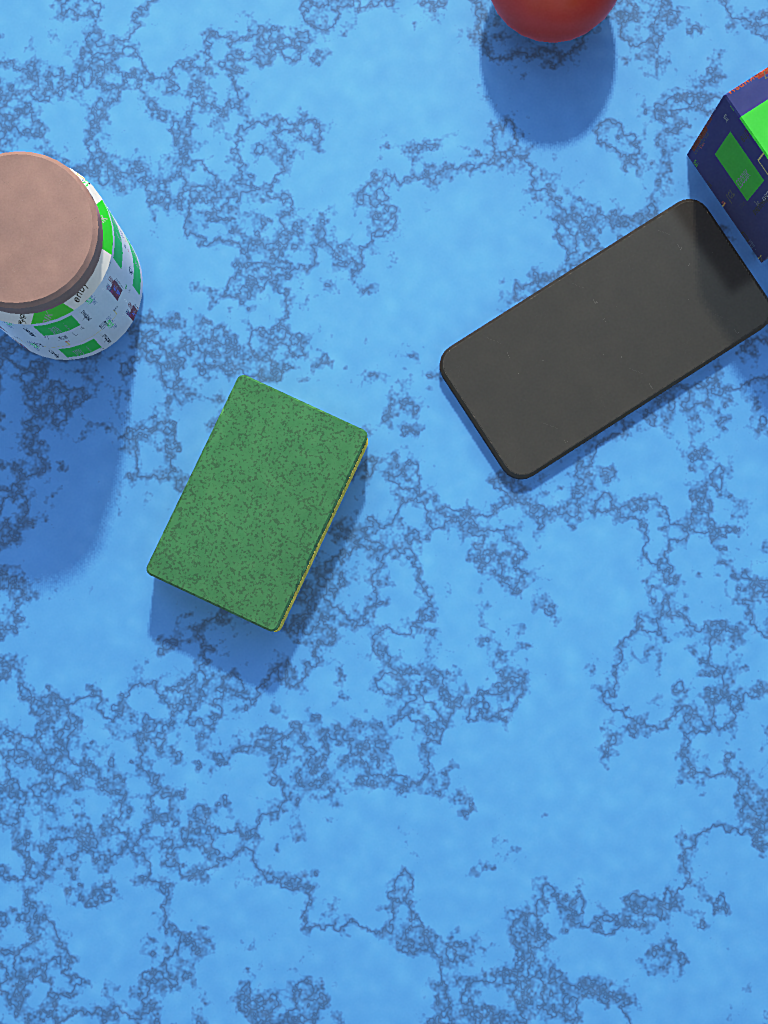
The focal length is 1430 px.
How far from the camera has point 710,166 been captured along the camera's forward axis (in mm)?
722

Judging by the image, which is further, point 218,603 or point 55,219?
point 218,603

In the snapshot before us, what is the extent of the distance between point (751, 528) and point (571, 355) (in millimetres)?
126

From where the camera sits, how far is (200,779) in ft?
2.336

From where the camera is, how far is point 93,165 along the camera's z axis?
741 millimetres

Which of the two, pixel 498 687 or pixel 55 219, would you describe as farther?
pixel 498 687

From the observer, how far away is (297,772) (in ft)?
2.337

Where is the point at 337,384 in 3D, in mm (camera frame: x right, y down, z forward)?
(-24, -65, 730)

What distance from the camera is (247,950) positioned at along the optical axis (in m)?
0.704

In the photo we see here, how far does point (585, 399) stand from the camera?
0.721m

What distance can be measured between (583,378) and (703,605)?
5.09 inches

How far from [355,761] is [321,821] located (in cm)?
3.4

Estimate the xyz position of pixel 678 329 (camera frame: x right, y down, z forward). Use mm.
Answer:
(149, -92, 725)

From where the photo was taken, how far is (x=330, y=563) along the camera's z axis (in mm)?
722

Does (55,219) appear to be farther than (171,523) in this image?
No

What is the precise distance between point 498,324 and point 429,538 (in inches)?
4.49

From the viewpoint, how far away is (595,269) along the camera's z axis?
28.64 inches
